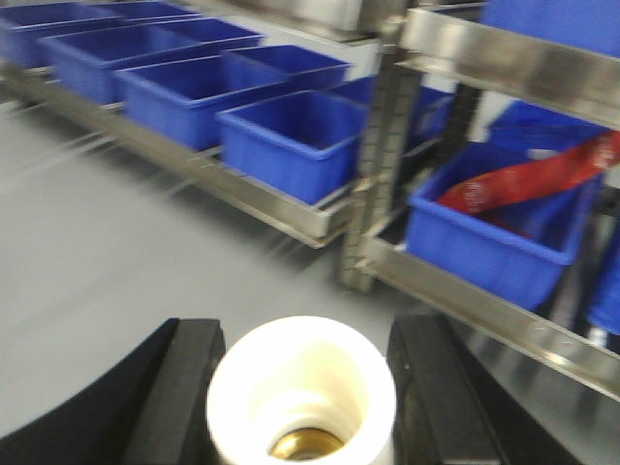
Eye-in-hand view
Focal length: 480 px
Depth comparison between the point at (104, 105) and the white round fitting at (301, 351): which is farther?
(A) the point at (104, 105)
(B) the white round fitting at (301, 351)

A

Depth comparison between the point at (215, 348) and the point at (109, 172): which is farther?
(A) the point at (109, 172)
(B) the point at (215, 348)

A

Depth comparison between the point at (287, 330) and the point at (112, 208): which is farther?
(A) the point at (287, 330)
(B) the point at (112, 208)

B

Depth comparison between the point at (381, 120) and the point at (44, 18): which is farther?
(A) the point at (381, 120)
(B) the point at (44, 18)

B

